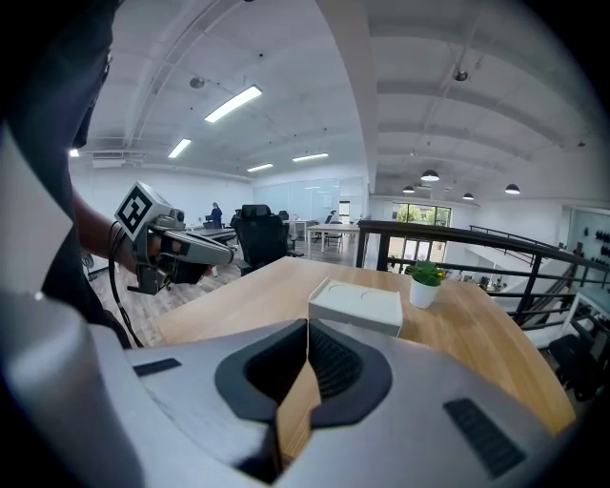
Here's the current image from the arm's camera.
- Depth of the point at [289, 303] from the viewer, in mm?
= 490
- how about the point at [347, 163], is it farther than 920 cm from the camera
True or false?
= false
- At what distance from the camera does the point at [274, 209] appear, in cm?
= 573.1
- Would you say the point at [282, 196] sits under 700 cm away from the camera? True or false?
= true
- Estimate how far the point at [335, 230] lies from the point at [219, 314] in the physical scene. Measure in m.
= 2.420
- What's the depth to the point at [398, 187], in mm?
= 5383
